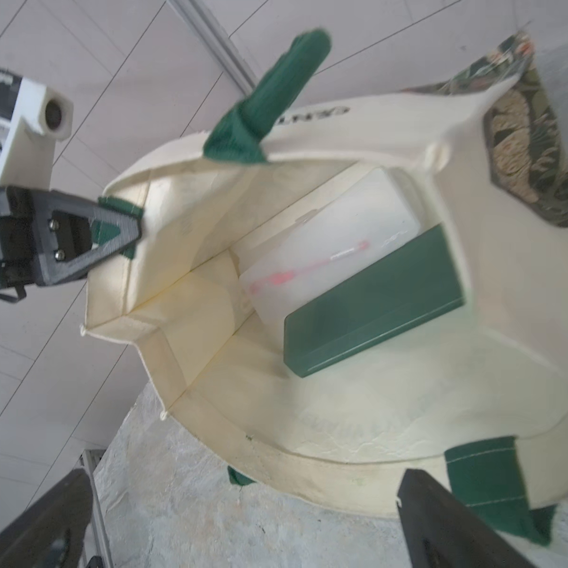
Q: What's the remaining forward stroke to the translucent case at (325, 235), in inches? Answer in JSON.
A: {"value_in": 9.5}
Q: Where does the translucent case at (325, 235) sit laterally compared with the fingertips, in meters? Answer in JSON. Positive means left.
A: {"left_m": -0.074}
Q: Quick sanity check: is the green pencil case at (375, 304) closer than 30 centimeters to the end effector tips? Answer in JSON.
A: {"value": true}
